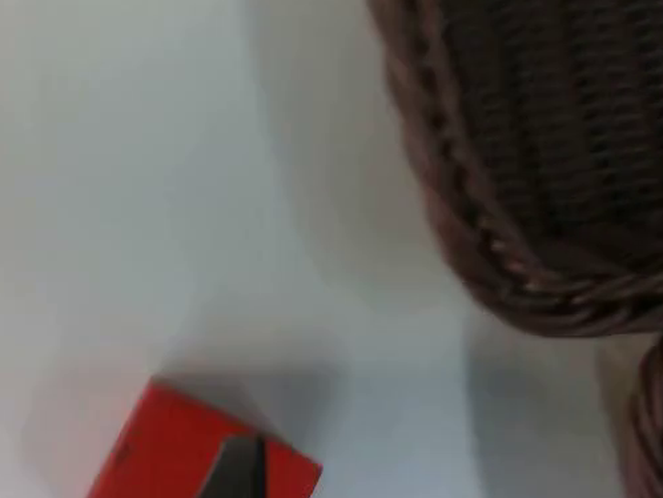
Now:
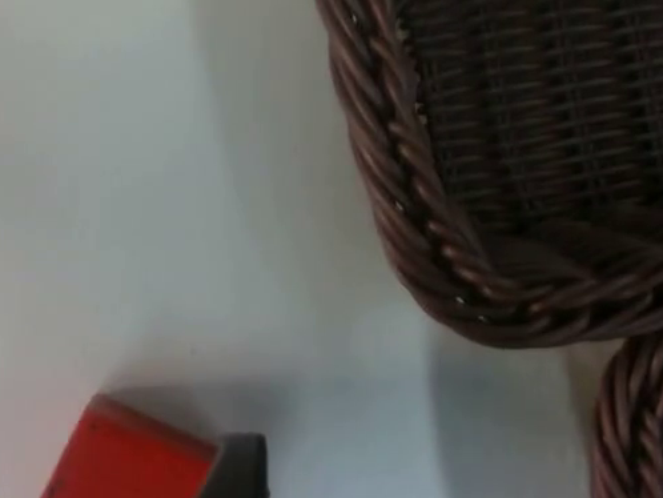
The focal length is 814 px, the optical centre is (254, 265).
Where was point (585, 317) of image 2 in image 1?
[626, 309]
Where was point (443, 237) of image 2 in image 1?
[493, 232]
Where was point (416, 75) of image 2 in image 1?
[460, 88]
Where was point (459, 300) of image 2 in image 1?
[506, 290]
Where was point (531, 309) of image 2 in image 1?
[574, 301]
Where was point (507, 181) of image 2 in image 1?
[544, 190]
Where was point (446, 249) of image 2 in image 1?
[495, 243]
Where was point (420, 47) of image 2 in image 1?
[462, 63]
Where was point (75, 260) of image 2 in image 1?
[137, 255]
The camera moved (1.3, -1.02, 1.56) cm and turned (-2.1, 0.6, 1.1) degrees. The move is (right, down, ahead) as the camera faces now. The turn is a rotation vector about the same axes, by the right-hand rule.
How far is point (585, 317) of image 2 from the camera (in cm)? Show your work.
In image 1: (626, 309)
Lens distortion: small
Without the rotation = (626, 309) rotated by (2.1, -0.6, -1.1) degrees = (616, 272)
Disparity in y = 272 − 317 = -45 px
Pixels from centre = 272 − 265 = 7 px
Depth = (focal length × move down − pixels from centre × move ahead) / disparity = (814 × (-1.02) − 7 × 1.56) / (-45) = (-830.28 − 10.92) / (-45) = -841.2 / (-45) = 18.7 cm
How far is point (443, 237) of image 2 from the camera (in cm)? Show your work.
In image 1: (493, 232)
Lens distortion: small
Without the rotation = (493, 232) rotated by (2.1, -0.6, -1.1) degrees = (483, 198)
Disparity in x = 483 − 443 = 40 px
Pixels from centre = 483 − 254 = 229 px
Depth = (focal length × move right − pixels from centre × move ahead) / disparity = (814 × 1.3 − 229 × 1.56) / 40 = (1058.2 − 357.24) / 40 = 700.96 / 40 = 17.5 cm
